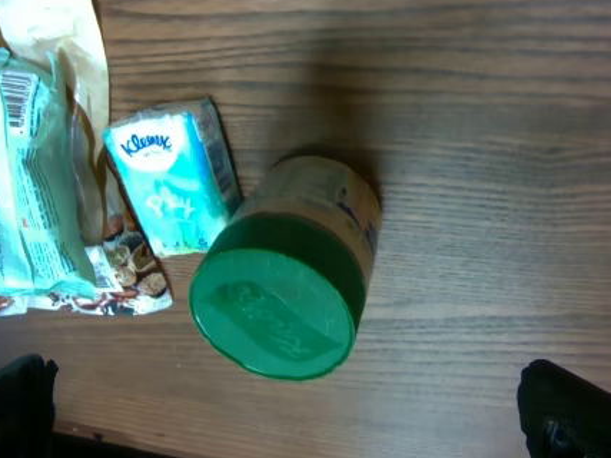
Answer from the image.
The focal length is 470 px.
Q: Tell me whether the jaws would still fall short of the small teal pack at pixel (x=166, y=143) once pushed 30 centimeters along their axis. Reply YES or NO.
A: NO
Q: Please say distance from gripper finger tip until the lid.
A: 7.1 centimeters
Q: Is the small teal pack at pixel (x=166, y=143) found on the right side of the jaws from the camera's view? Reply YES or NO.
A: NO
Q: In the wrist camera, up or down from the end effector centerline, how far is the small teal pack at pixel (x=166, y=143)?
A: up 1.0 centimeters
